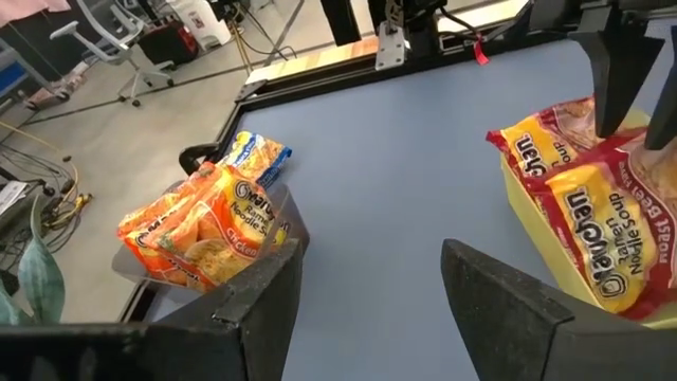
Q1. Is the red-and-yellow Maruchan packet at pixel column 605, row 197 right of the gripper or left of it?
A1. Right

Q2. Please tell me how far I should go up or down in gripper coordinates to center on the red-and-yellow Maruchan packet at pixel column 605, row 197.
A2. 2.7 centimeters down

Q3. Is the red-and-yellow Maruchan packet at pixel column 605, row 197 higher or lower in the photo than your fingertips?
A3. Higher

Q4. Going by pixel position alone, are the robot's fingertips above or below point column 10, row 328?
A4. Above

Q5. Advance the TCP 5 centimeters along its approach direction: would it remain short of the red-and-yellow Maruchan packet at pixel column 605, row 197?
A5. Yes

